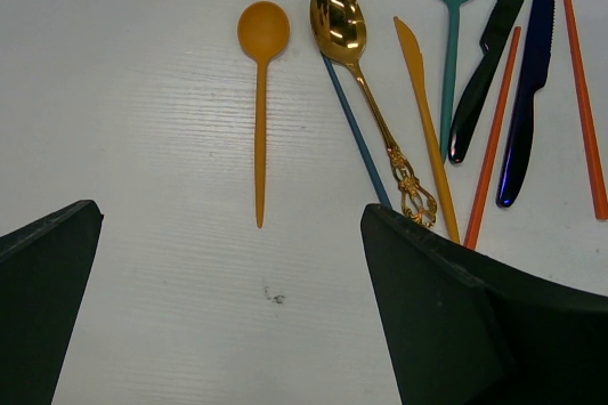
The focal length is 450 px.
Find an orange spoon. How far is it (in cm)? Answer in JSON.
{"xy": [265, 22], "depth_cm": 35.1}
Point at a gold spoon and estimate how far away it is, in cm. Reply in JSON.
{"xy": [335, 16], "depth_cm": 33.8}
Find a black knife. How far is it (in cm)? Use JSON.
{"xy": [497, 29], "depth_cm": 35.0}
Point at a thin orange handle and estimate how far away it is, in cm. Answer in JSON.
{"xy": [601, 210], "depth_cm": 32.0}
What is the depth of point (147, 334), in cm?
32.5
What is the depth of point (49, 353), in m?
0.114
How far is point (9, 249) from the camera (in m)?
0.099
